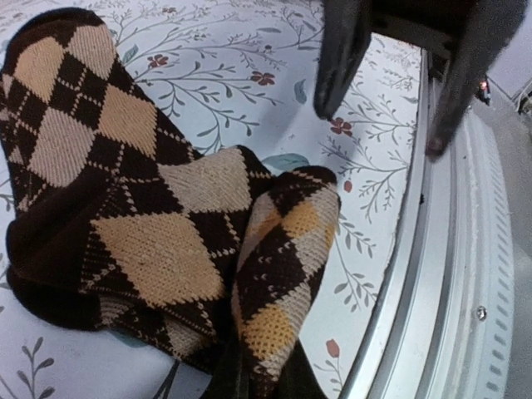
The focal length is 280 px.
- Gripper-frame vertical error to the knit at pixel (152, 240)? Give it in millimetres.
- 34 mm up.
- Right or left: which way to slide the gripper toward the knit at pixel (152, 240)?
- Left.
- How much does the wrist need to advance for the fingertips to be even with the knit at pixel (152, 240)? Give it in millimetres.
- About 13 mm.
